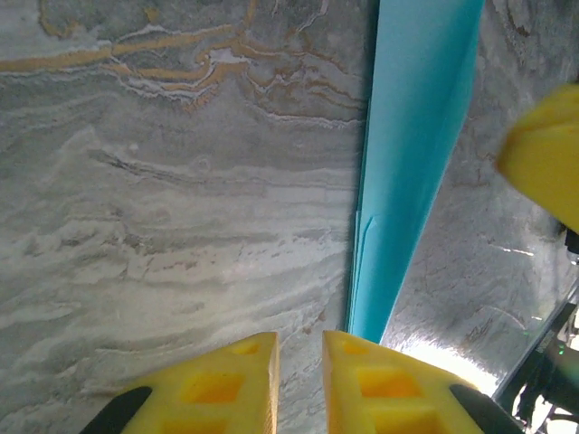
What three-part shift, in the hand's frame, reaches the light cyan-blue creased paper plane, in millimetres?
right by 51 millimeters, up by 76 millimeters, forward by 89 millimeters
